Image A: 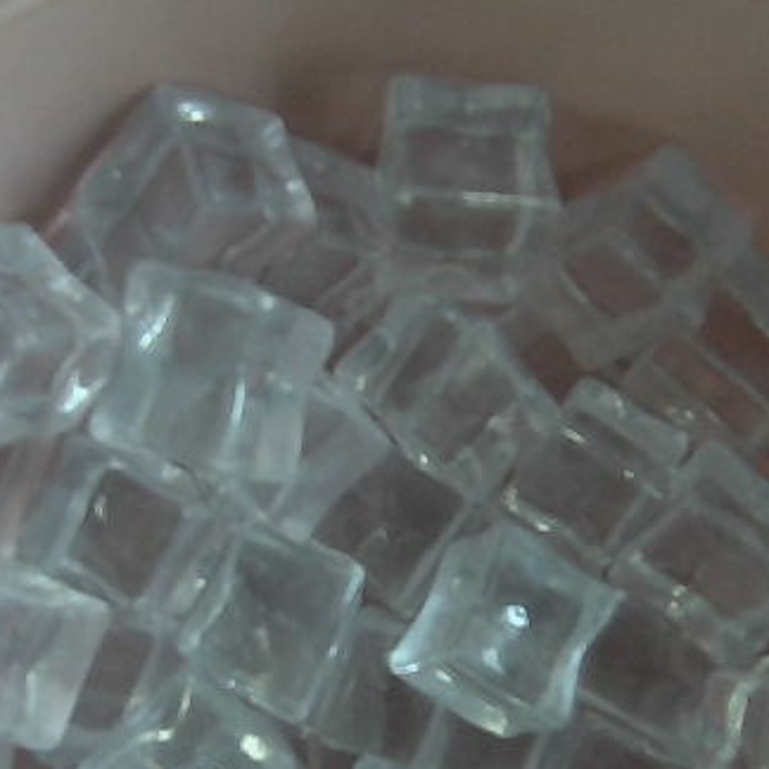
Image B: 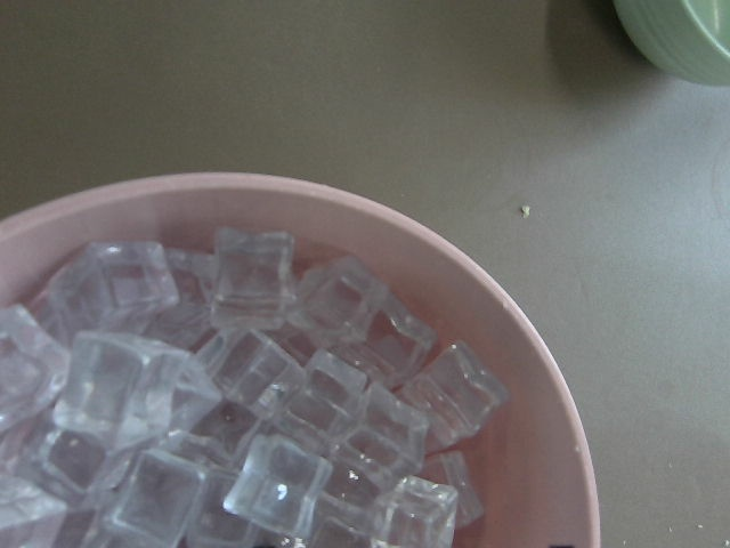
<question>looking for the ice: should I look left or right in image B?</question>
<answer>Left.</answer>
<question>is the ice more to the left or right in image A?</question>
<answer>Left.</answer>
